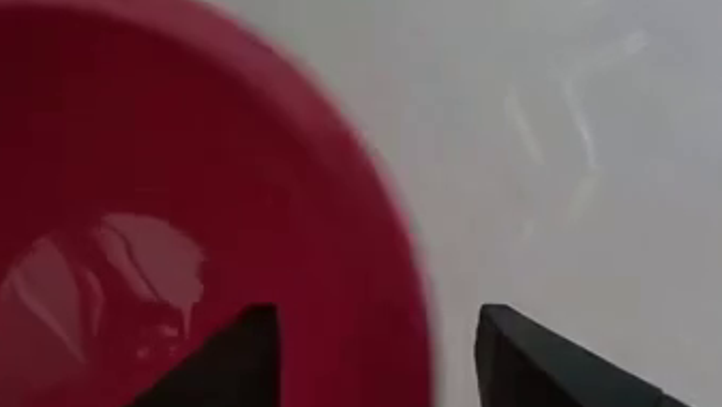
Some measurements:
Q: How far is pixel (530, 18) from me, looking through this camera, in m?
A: 0.288
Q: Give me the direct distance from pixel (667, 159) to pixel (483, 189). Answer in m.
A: 0.063
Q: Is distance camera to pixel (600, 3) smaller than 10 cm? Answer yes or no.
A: No.
